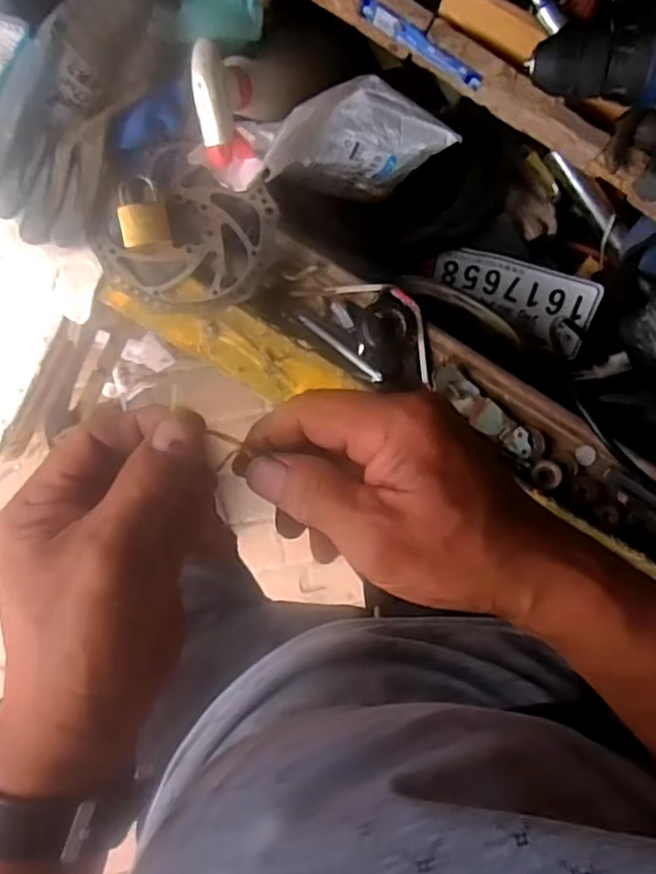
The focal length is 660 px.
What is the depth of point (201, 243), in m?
0.537
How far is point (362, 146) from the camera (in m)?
0.611
